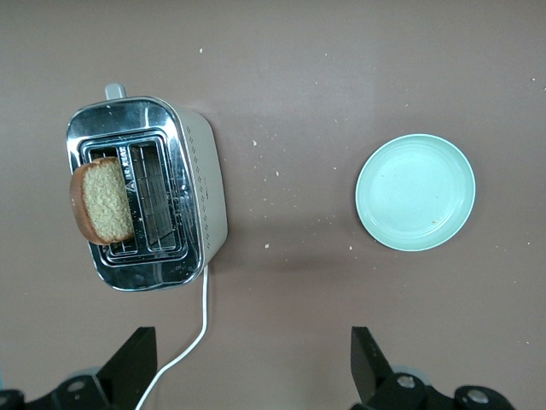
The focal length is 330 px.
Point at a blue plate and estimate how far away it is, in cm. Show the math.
Pixel: (415, 185)
Endpoints: (356, 192), (474, 192)
Span in pixels = 474 - 356 = 118 px
Physical span: about 19.7 cm
Depth = focal length * physical span / span in pixels = 330 * 19.7 / 118 = 55.1 cm
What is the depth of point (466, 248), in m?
0.586
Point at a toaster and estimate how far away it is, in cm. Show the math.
Pixel: (162, 141)
Endpoints: (131, 97), (169, 286)
Span in pixels = sqrt((169 - 131)^2 + (286 - 97)^2) = 193 px
Physical span: about 24.1 cm
Depth = focal length * physical span / span in pixels = 330 * 24.1 / 193 = 41.2 cm
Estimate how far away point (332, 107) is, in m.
0.556
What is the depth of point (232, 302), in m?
0.629
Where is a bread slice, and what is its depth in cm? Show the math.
Pixel: (101, 208)
Endpoints: (91, 162), (108, 243)
Span in pixels = sqrt((108 - 91)^2 + (243 - 162)^2) = 83 px
Physical span: about 9.9 cm
Depth = focal length * physical span / span in pixels = 330 * 9.9 / 83 = 39.4 cm
